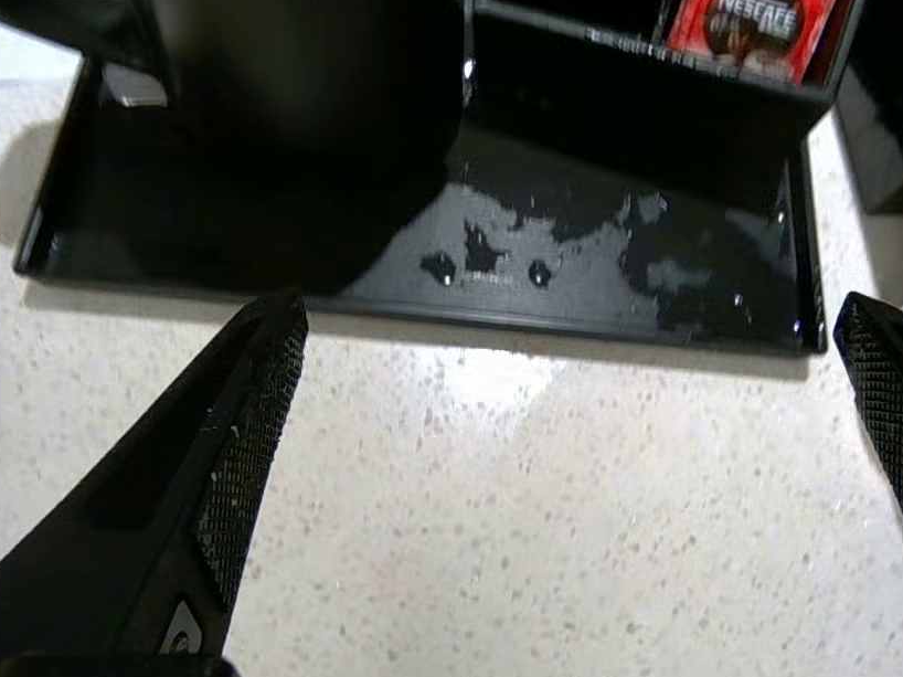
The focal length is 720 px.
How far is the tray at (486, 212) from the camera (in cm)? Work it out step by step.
True size ≈ 35.6 cm
Opposite edges: (48, 170), (816, 245)
Size in pixels = √((816 - 48)² + (245 - 170)²) = 772 px
Distance from the camera = focal length × true size / size in pixels = 720 × 35.6 / 772 = 33.2 cm
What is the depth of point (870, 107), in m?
0.371
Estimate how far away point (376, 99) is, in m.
0.290
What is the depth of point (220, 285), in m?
0.317
